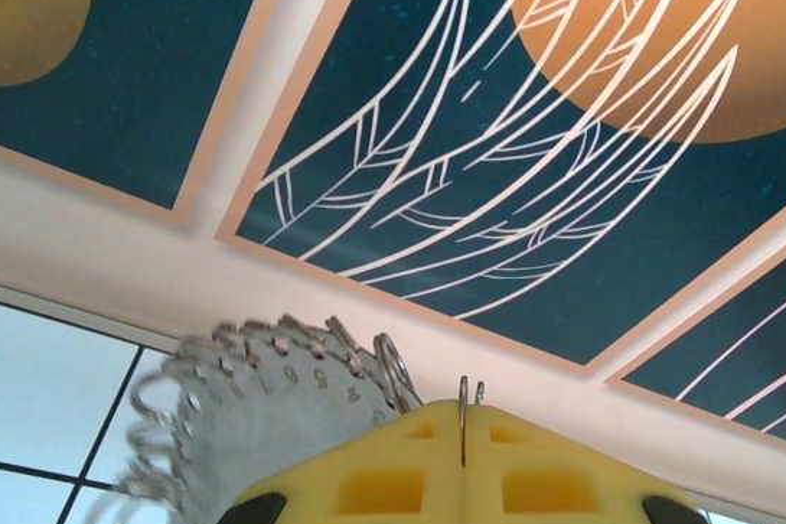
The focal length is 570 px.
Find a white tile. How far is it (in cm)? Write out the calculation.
Position in the image: (58, 373)
Endpoints: (23, 465), (65, 326)
Span in pixels = √((65 - 23)² + (465 - 326)²) = 145 px
Physical span ≈ 9.4 cm
Depth = focal length × physical span / span in pixels = 570 × 9.4 / 145 = 37.0 cm
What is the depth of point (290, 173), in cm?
35.1
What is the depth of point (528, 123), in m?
0.333
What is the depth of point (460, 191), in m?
0.364
